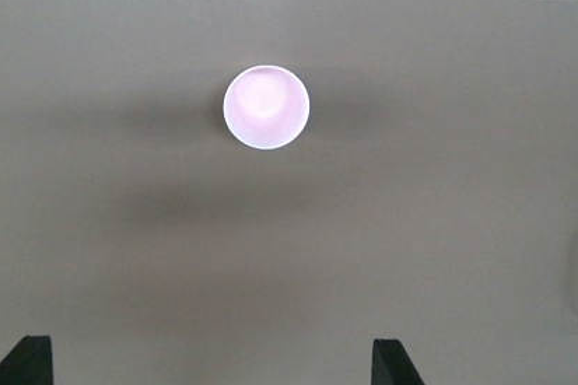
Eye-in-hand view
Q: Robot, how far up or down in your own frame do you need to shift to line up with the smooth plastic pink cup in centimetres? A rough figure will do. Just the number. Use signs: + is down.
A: -7
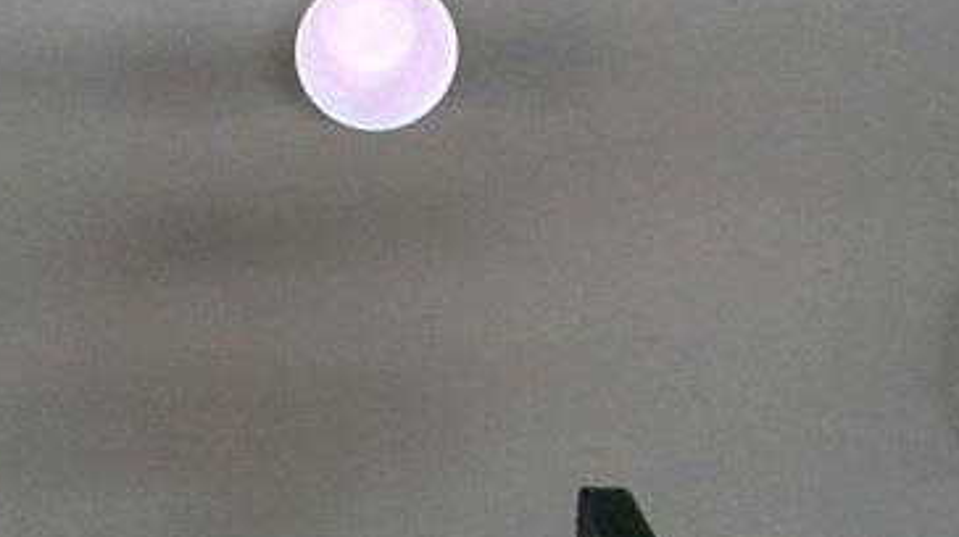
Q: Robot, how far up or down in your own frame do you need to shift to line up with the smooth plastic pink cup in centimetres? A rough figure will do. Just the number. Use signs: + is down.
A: -7
